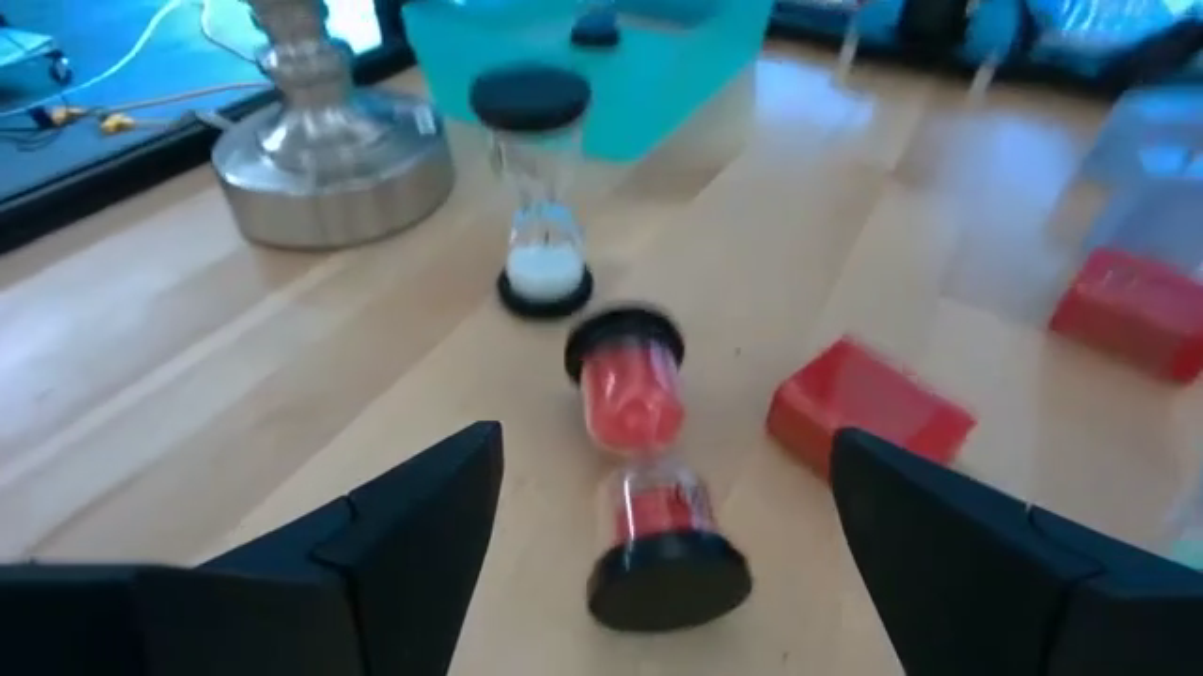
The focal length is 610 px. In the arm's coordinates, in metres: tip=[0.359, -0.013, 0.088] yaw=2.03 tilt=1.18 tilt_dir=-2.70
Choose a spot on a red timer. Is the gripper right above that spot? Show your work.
Red timer: pixel (670, 581)
Going straight down, the gripper lands at: (629, 661)
Gap right in the picture ≈ 0.009 m
Gap up in the picture ≈ 0.010 m
Picture right, in the arm's axes = (cos(yaw), sin(yaw)) = (cos(2.03), sin(2.03)) = (-0.443, 0.896)
Picture up, in the arm's axes = (-sin(yaw), cos(yaw)) = (-0.896, -0.443)
Move = gap right × picture right + gap up × picture up = 0.009 × (-0.443, 0.896) + 0.010 × (-0.896, -0.443) = (-0.013, 0.004) m
New position = tip + move = (0.359, -0.013) + (-0.013, 0.004) = (0.346, -0.009) m
Length of the move = √((-0.013)² + 0.004²) = 0.014 m
Lined up (within 0.02 m)? 0.014 < 0.02, so yes
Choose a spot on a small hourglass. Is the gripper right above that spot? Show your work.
Small hourglass: pixel (529, 94)
Going straight down, the gripper lands at: (629, 661)
Gap right in the picture ≈ -0.040 m
Gap up in the picture ≈ 0.159 m
Picture right, in the arm's axes = (cos(yaw), sin(yaw)) = (cos(2.03), sin(2.03)) = (-0.443, 0.896)
Picture up, in the arm's axes = (-sin(yaw), cos(yaw)) = (-0.896, -0.443)
Move = gap right × picture right + gap up × picture up = -0.040 × (-0.443, 0.896) + 0.159 × (-0.896, -0.443) = (-0.125, -0.106) m
New position = tip + move = (0.359, -0.013) + (-0.125, -0.106) = (0.234, -0.119) m
Length of the move = √((-0.125)² + (-0.106)²) = 0.164 m
Lined up (within 0.02 m)? 0.164 ≥ 0.02, so no
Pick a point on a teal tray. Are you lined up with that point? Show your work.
Teal tray: pixel (687, 46)
Going straight down, the gripper lands at: (629, 661)
Gap right in the picture ≈ 0.041 m
Gap up in the picture ≈ 0.341 m
Picture right, in the arm's axes = (cos(yaw), sin(yaw)) = (cos(2.03), sin(2.03)) = (-0.443, 0.896)
Picture up, in the arm's axes = (-sin(yaw), cos(yaw)) = (-0.896, -0.443)
Move = gap right × picture right + gap up × picture up = 0.041 × (-0.443, 0.896) + 0.341 × (-0.896, -0.443) = (-0.324, -0.114) m
New position = tip + move = (0.359, -0.013) + (-0.324, -0.114) = (0.035, -0.127) m
Length of the move = √((-0.324)² + (-0.114)²) = 0.343 m
Lined up (within 0.02 m)? 0.343 ≥ 0.02, so no
